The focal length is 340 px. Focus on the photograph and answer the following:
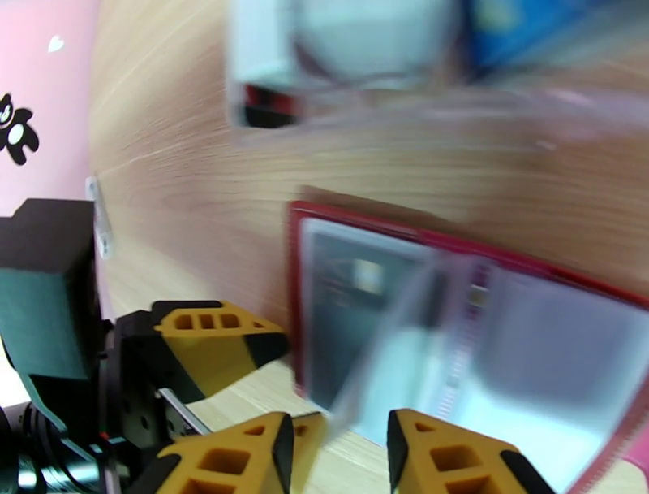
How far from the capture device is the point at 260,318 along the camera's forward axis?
6.57 inches

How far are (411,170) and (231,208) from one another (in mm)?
105

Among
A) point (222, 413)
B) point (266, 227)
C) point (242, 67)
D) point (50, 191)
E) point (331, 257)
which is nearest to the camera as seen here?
point (242, 67)

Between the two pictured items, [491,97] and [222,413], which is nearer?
[491,97]

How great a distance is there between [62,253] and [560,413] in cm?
15.4

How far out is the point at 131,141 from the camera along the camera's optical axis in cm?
26.3

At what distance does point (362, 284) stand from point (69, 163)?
58.3 centimetres

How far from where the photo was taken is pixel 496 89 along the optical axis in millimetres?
81

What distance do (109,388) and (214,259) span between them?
10.7cm

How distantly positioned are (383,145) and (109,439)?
0.492 ft

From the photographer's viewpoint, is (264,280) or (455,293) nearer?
(455,293)

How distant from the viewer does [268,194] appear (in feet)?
0.50

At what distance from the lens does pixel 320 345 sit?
0.471ft

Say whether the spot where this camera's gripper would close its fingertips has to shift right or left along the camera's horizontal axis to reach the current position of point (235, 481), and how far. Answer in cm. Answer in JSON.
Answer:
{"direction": "left", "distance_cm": 2.2}

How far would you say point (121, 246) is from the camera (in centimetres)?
35.5

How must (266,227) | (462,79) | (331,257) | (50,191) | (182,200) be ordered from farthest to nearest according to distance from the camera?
(50,191) → (182,200) → (266,227) → (331,257) → (462,79)

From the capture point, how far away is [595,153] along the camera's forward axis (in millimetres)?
68

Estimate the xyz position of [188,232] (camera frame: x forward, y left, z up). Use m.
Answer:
(0.216, 0.099, 0.015)

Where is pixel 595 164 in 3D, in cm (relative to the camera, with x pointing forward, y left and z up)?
(6.9, -7.1, 2.5)

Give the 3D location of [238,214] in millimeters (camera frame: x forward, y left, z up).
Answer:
(172, 50, 21)

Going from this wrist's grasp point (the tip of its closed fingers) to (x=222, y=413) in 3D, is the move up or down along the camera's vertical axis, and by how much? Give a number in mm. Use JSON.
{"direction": "down", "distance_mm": 92}

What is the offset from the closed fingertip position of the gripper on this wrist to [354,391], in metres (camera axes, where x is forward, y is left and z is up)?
(0.045, -0.006, -0.008)

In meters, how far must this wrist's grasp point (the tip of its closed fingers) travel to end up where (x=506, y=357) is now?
0.05

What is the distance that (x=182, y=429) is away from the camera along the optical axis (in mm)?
153

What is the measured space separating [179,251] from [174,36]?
160mm

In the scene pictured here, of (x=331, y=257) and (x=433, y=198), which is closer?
(x=433, y=198)

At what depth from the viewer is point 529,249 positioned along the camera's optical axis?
0.09 metres
